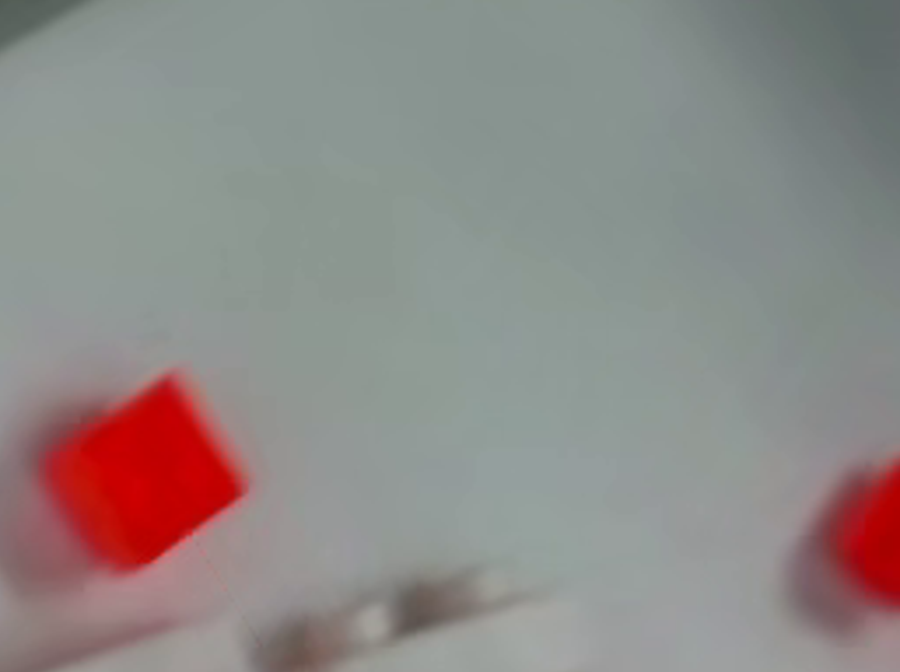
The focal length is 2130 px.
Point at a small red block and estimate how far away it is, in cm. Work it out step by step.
Location: (141, 474)
Opposite edges: (70, 523), (212, 434)
Span in the image = √((212 − 70)² + (523 − 434)²) = 168 px
Actual span ≈ 1.9 cm
Depth = focal length × actual span ÷ span in the image = 2130 × 1.9 ÷ 168 = 24.1 cm
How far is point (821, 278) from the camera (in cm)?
28.1
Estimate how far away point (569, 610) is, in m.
0.26
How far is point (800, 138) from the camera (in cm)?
28.4
